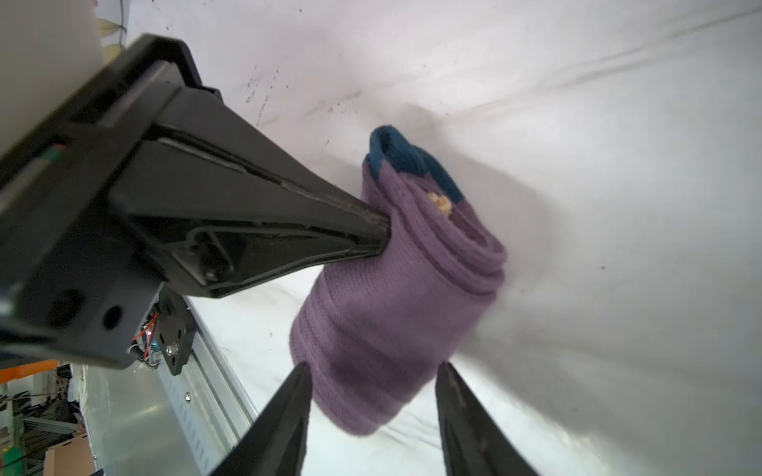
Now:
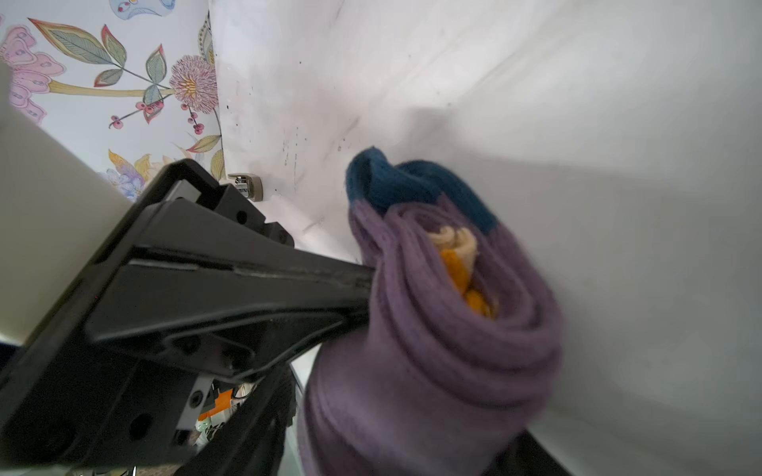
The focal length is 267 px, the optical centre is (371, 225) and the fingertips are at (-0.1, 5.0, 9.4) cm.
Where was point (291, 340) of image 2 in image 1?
[282, 261]
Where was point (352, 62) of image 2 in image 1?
[367, 44]
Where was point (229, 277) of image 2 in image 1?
[276, 188]
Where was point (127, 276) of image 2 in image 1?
[161, 154]
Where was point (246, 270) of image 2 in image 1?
[293, 187]
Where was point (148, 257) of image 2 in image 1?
[181, 141]
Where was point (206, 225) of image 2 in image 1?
[241, 130]
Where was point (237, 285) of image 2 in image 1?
[284, 197]
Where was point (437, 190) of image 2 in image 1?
[426, 169]
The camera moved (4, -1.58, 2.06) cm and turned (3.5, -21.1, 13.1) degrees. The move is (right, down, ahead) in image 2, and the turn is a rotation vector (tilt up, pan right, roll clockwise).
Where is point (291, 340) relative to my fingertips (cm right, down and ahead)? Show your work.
Match in image 1: (282, 261)
Lens distortion: small
With the camera's turn undone = (282, 261) rotated by (-3.5, 21.1, -13.1) degrees = (394, 283)
Parallax in x = 394 - 291 = 103 px
Pixels from centre = 394 - 371 = 23 px
Depth = (focal length × move right - pixels from centre × move ahead) / parallax = (267 × 4 - 23 × 2.06) / 103 = (1068 - 47.38) / 103 = 1020.62 / 103 = 9.9 cm
Right of the camera ≈ -3.0 cm
Down from the camera ≈ 4.0 cm
From the fingertips = (right, down, depth) - fingertips = (-3.0, 4.0, 9.9) - (-0.1, 5.0, 9.4) = (-2.9, -1.0, 0.5) cm
If I closed now, would that point be between the fingertips? maybe
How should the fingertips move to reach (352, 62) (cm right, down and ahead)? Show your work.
Match in image 1: (367, 44)
Lens distortion: small
With the camera's turn undone = (367, 44) rotated by (-3.5, 21.1, -13.1) degrees = (426, 55)
Parallax in x = 426 - 352 = 74 px
Pixels from centre = 426 - 371 = 55 px
Depth = (focal length × move right - pixels from centre × move ahead) / parallax = (267 × 4 - 55 × 2.06) / 74 = (1068 - 113.3) / 74 = 954.7 / 74 = 12.9 cm
Right of the camera ≈ -0.9 cm
Down from the camera ≈ -7.4 cm
From the fingertips = (right, down, depth) - fingertips = (-0.9, -7.4, 12.9) - (-0.1, 5.0, 9.4) = (-0.8, -12.4, 3.5) cm
If I closed now, would that point be between the fingertips? no
